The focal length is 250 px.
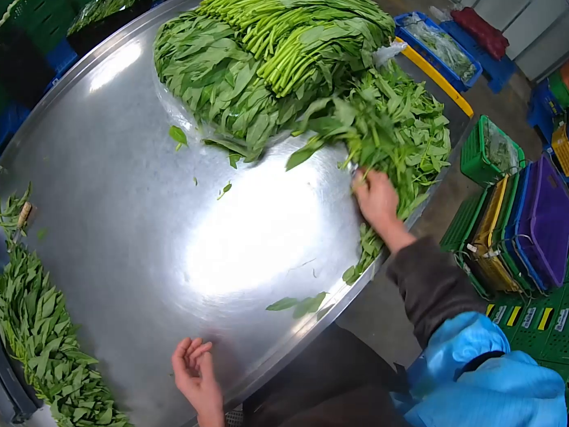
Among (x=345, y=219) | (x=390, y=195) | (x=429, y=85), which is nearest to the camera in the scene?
(x=390, y=195)

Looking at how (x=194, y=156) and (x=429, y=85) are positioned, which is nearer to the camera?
(x=194, y=156)

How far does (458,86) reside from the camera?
1121 millimetres

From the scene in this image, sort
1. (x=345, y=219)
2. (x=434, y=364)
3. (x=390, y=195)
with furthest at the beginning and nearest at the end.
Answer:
1. (x=345, y=219)
2. (x=390, y=195)
3. (x=434, y=364)

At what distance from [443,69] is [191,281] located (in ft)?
5.349

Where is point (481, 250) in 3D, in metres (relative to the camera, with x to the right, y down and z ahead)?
(0.992, 0.196, 0.972)

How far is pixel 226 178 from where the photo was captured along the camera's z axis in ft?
1.714

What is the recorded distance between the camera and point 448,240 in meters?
1.374

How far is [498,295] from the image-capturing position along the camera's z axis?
1.034 metres

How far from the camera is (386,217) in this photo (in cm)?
44.9

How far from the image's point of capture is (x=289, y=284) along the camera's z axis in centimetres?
48.8

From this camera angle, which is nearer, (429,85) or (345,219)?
(345,219)

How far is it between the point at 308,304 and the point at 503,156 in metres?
2.065

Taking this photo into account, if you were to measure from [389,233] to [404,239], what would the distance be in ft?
0.100

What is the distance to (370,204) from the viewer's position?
467mm

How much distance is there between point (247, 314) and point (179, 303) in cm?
14.0

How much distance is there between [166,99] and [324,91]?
375 mm

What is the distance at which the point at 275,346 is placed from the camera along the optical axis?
0.464 meters

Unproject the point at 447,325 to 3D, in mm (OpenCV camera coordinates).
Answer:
(208, 149, 251)

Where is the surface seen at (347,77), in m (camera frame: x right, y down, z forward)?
(0.159, -0.351, 0.564)

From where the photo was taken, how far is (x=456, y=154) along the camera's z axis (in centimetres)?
176.3

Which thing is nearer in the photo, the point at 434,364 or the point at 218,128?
the point at 434,364

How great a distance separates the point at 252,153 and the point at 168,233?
24.0 centimetres
